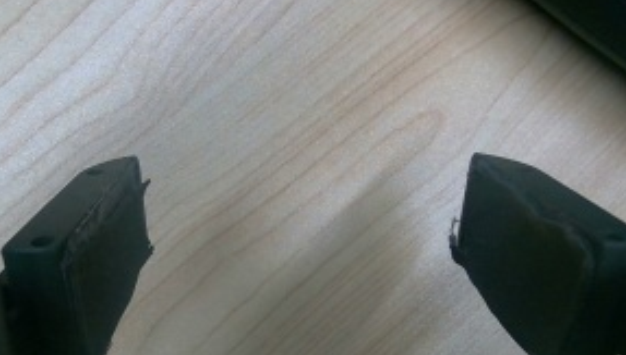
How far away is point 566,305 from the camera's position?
0.07m

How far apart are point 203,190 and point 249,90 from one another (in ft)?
0.10

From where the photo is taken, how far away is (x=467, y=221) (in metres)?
0.10

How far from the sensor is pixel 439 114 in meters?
0.13

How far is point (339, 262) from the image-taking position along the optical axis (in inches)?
4.90

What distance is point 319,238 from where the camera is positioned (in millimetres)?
125

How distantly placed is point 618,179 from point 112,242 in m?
0.13

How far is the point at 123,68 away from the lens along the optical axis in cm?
12.5

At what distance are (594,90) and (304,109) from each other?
3.15 inches

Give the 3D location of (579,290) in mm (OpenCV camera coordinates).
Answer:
(39, 17, 72)

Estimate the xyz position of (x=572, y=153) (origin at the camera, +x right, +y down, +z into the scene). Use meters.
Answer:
(0.070, -0.006, 0.135)

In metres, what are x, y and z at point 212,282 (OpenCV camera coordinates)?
(-0.026, 0.027, 0.121)

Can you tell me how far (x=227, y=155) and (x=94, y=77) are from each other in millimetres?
42

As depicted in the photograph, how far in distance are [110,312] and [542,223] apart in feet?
0.25

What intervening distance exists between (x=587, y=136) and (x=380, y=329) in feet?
0.25

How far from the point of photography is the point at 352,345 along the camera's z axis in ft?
0.40

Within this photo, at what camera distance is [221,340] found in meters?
0.12

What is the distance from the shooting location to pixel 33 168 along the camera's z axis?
119 millimetres
